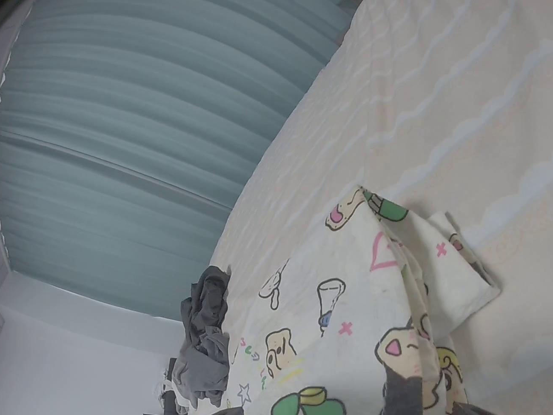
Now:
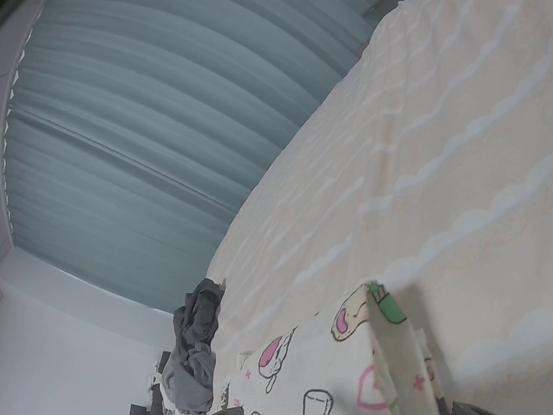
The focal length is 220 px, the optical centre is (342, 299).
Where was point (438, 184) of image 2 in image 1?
[434, 111]
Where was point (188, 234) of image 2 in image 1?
[186, 236]
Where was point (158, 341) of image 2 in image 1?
[165, 349]
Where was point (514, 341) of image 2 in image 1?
[524, 189]
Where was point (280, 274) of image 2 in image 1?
[292, 229]
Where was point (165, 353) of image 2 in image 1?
[173, 359]
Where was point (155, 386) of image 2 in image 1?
[166, 393]
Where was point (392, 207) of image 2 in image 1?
[397, 137]
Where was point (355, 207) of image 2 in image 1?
[361, 150]
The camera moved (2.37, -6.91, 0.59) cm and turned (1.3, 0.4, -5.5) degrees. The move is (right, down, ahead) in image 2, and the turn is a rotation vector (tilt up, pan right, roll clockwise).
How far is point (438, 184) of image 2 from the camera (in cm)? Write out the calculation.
Match in image 1: (434, 111)
Lens distortion: too large to triangulate
Estimated depth ≈ 15.1 cm
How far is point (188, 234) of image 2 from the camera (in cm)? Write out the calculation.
Match in image 1: (186, 236)
Lens distortion: too large to triangulate
Estimated depth ≈ 151.1 cm
